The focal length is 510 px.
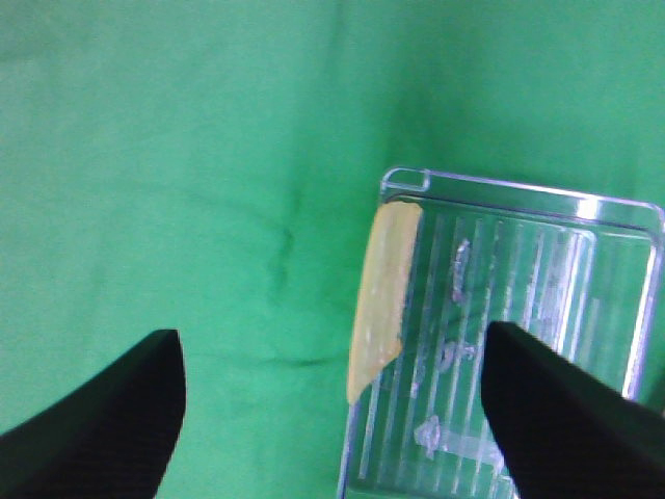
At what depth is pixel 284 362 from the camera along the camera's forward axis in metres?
0.299

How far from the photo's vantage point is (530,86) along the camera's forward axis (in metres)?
0.281

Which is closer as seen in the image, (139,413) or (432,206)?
(139,413)

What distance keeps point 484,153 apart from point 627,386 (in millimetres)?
158

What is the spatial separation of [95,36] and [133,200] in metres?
0.089

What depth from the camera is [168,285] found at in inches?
11.58

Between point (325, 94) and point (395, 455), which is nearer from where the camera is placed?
point (325, 94)

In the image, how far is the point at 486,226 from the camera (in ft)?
0.947

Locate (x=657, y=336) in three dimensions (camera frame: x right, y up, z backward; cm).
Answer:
(18.6, -6.2, -29.5)

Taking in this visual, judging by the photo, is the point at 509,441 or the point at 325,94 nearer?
the point at 509,441

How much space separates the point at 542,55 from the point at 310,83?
126mm

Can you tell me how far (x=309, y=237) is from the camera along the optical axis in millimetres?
290

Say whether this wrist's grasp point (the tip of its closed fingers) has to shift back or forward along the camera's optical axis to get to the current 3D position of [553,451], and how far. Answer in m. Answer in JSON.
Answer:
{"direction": "back", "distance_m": 0.032}

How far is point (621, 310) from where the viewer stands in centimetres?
29.3

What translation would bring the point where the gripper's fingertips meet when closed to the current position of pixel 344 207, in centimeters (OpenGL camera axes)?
(0.8, 4.3, -16.8)

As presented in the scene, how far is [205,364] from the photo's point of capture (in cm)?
29.9

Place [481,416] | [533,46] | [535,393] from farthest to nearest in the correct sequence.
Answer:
[481,416]
[533,46]
[535,393]

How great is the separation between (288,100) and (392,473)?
224 millimetres

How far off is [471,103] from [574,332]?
142 mm

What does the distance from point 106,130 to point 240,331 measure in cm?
13.5

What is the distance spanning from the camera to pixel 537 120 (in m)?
0.283

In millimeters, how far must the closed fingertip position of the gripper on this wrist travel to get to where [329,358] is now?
183

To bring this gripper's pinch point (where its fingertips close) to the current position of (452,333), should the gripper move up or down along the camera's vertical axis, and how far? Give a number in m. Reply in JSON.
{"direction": "down", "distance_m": 0.029}

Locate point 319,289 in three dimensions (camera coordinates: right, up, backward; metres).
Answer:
(-0.006, -0.036, -0.294)

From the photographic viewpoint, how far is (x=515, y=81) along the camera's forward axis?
0.280 metres

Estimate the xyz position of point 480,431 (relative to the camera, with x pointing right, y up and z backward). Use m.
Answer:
(0.088, -0.120, -0.301)

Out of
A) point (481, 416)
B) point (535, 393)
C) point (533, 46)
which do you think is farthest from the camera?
point (481, 416)
